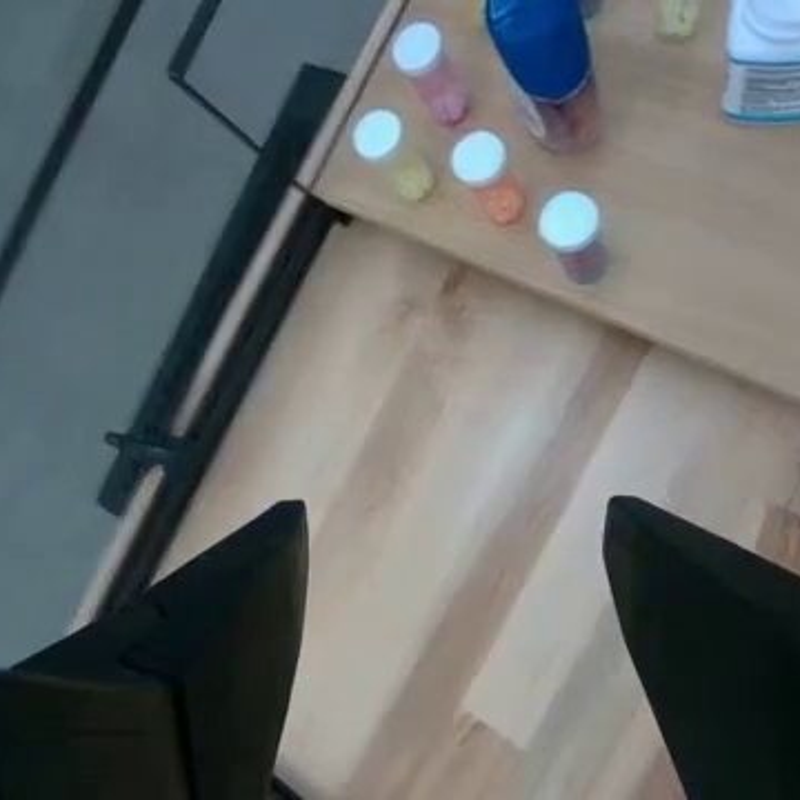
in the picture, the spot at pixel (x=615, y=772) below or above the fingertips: Below.
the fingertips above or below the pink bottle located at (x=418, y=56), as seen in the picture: Below.
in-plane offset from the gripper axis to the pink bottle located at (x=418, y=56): 0.4 cm right / 9.9 cm up.
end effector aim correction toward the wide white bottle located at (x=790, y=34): 15.3 cm right / 9.9 cm up.
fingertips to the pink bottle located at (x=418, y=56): 32.6 cm.
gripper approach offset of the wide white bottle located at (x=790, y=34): 23.0 cm.
